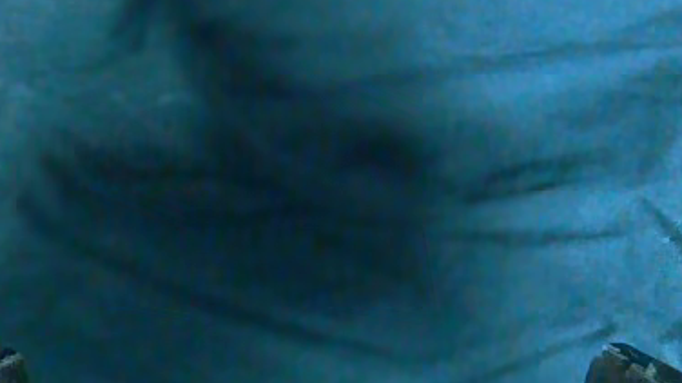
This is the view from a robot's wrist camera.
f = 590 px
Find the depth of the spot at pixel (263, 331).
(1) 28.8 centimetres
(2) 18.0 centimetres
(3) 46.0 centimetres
(2)

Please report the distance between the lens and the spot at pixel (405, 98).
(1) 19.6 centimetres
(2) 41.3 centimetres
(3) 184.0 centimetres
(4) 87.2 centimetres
(1)

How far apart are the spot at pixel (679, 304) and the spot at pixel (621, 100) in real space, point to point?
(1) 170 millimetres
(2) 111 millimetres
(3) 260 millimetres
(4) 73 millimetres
(4)

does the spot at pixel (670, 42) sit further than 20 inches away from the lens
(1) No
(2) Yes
(1)

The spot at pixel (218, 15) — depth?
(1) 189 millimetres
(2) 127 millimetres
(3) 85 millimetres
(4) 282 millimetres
(1)

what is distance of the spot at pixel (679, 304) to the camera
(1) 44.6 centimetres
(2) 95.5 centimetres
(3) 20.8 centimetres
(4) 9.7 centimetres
(3)

